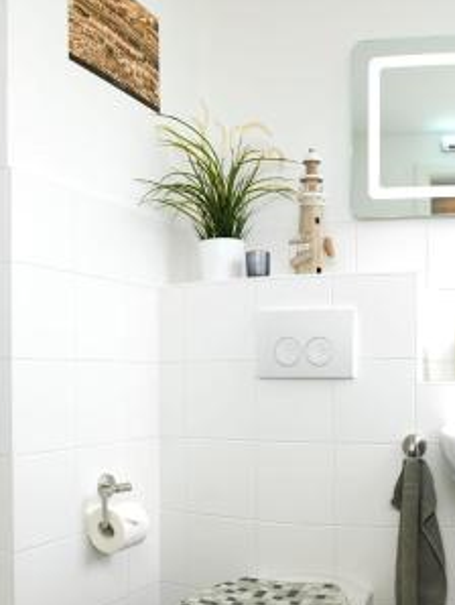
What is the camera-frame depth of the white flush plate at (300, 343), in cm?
140.0
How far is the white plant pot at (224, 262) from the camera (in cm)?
154.3
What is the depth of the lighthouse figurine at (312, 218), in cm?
156.3
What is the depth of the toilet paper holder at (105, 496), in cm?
135.3
